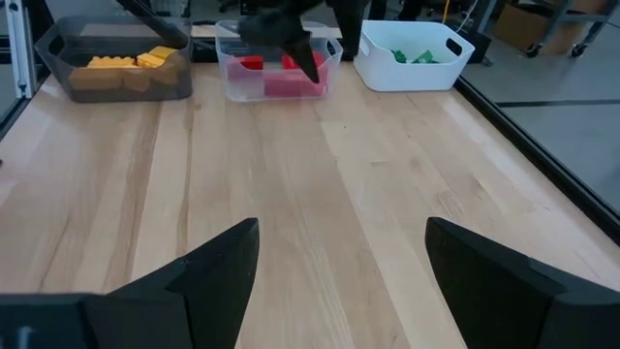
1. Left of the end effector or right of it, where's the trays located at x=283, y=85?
left
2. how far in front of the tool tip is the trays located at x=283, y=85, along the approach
39.4 centimeters
